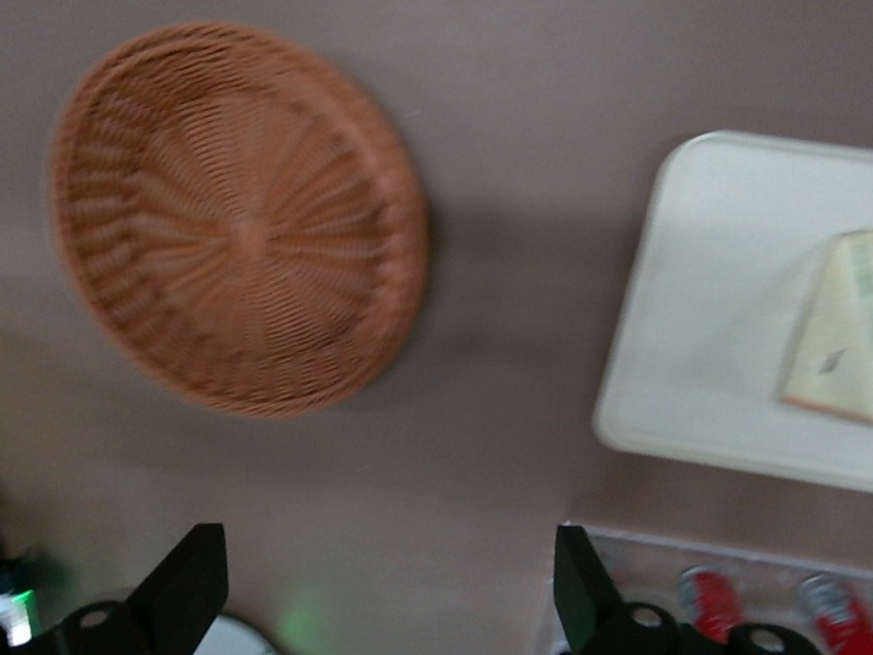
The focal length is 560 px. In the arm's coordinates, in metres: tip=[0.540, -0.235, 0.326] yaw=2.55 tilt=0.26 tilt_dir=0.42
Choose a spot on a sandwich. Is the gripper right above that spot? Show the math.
Sandwich: at (847, 335)
Where the gripper would land: (473, 270)
Error right in the image: about 0.298 m
Error up in the image: about -0.043 m
Image right, in the arm's axes = (cos(yaw), sin(yaw)) = (cos(2.55), sin(2.55)) = (-0.830, 0.558)
Image up, in the arm's axes = (-sin(yaw), cos(yaw)) = (-0.558, -0.830)
Move = error right * image right + error up * image up = 0.298 * (-0.830, 0.558) + (-0.043) * (-0.558, -0.830) = (-0.223, 0.202) m
Goal = tip + move = (0.540, -0.235) + (-0.223, 0.202) = (0.317, -0.033) m
Distance to move = sqrt((-0.223)^2 + 0.202^2) = 0.301 m
Lined up (within 0.02 m)? 0.301 >= 0.02, so no
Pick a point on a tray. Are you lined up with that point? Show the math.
Tray: at (706, 332)
Where the gripper would land: (473, 270)
Error right in the image: about 0.191 m
Error up in the image: about -0.045 m
Image right, in the arm's axes = (cos(yaw), sin(yaw)) = (cos(2.55), sin(2.55)) = (-0.830, 0.558)
Image up, in the arm's axes = (-sin(yaw), cos(yaw)) = (-0.558, -0.830)
Move = error right * image right + error up * image up = 0.191 * (-0.830, 0.558) + (-0.045) * (-0.558, -0.830) = (-0.133, 0.144) m
Goal = tip + move = (0.540, -0.235) + (-0.133, 0.144) = (0.407, -0.091) m
Distance to move = sqrt((-0.133)^2 + 0.144^2) = 0.196 m
Lined up (within 0.02 m)? 0.196 >= 0.02, so no
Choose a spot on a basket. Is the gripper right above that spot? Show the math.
Basket: at (231, 218)
Where the gripper would land: (473, 270)
Error right in the image: about -0.196 m
Error up in the image: about 0.043 m
Image right, in the arm's axes = (cos(yaw), sin(yaw)) = (cos(2.55), sin(2.55)) = (-0.830, 0.558)
Image up, in the arm's axes = (-sin(yaw), cos(yaw)) = (-0.558, -0.830)
Move = error right * image right + error up * image up = -0.196 * (-0.830, 0.558) + 0.043 * (-0.558, -0.830) = (0.139, -0.145) m
Goal = tip + move = (0.540, -0.235) + (0.139, -0.145) = (0.679, -0.380) m
Distance to move = sqrt(0.139^2 + (-0.145)^2) = 0.201 m
Lined up (within 0.02 m)? 0.201 >= 0.02, so no
